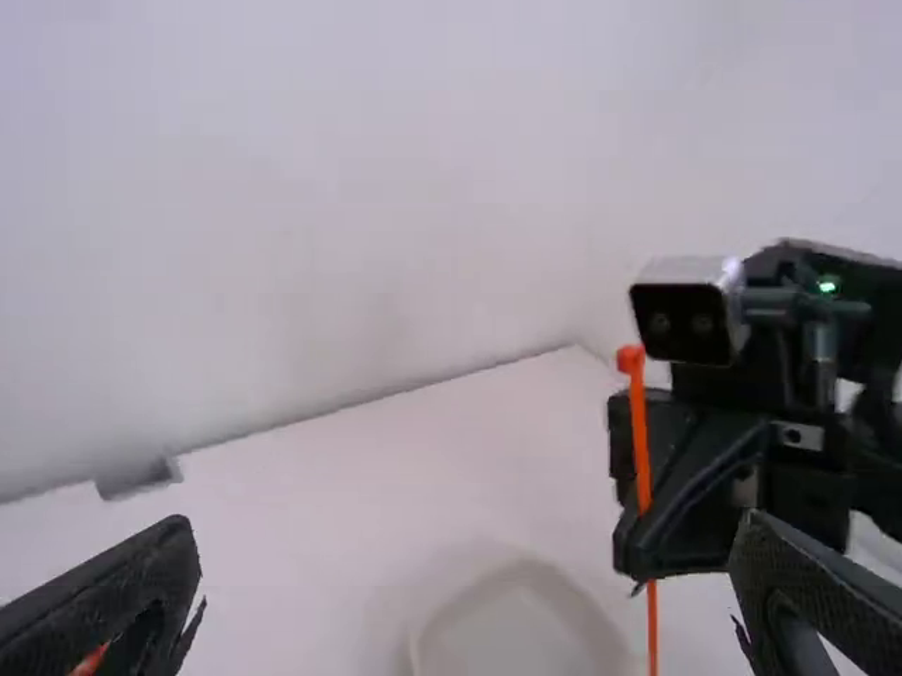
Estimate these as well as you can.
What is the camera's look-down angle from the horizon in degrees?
About 27°

